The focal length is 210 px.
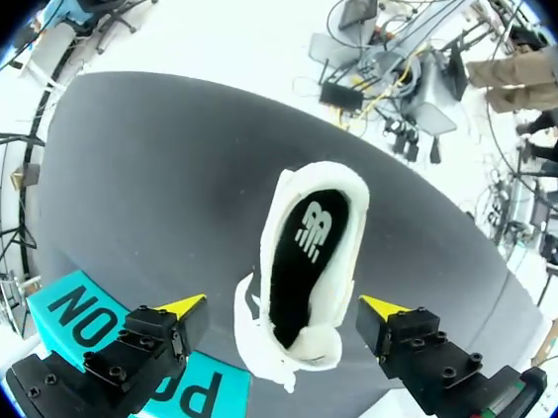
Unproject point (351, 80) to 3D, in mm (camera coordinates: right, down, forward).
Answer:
(341, -625, 824)

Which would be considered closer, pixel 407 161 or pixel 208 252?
pixel 208 252

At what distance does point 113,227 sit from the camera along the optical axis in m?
0.26

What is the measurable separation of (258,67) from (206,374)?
4.108 feet

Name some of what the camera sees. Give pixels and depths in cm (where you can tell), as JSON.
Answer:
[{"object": "shoebox", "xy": [76, 311]}, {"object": "shoe", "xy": [313, 257], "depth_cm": 21.1}]

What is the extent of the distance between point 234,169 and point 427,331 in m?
0.24

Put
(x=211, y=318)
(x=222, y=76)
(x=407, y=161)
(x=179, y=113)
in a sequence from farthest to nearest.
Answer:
1. (x=222, y=76)
2. (x=407, y=161)
3. (x=211, y=318)
4. (x=179, y=113)

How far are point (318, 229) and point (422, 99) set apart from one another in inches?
35.50

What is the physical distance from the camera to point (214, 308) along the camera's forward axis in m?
0.26

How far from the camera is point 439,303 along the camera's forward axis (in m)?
0.26

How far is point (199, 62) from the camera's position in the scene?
3.109 ft

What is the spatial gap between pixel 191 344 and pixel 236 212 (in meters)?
0.18

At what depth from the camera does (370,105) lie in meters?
0.83

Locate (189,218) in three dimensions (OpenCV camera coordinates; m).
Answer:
(-0.115, 0.012, 0.252)

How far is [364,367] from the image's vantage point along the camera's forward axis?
0.28 meters

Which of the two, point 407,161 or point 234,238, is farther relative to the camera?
point 407,161

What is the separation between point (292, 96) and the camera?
2.856 feet

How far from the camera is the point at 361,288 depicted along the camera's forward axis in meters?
0.26
